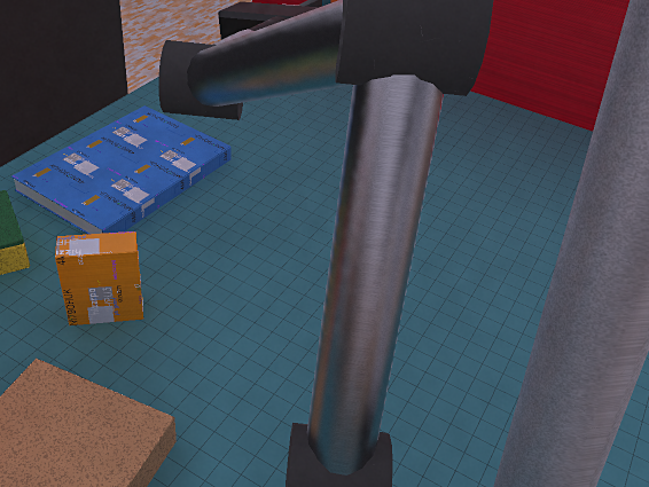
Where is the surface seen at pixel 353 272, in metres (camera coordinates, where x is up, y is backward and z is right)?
(-0.015, -0.355, 0.015)

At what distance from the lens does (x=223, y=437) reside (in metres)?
0.57

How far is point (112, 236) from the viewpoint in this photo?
24.04 inches

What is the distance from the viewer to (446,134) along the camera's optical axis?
98.7 centimetres

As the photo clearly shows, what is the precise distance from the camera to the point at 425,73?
1.027 ft

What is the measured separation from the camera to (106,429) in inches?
20.41

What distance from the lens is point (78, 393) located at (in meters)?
0.54

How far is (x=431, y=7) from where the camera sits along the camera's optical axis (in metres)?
0.30

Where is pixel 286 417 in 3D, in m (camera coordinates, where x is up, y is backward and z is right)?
(-0.153, -0.591, -0.034)

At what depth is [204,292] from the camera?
0.69 metres
